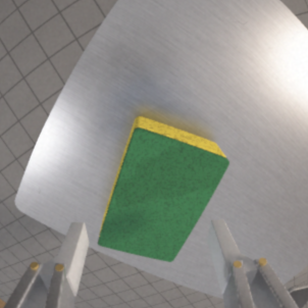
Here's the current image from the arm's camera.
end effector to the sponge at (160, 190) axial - 3.3cm
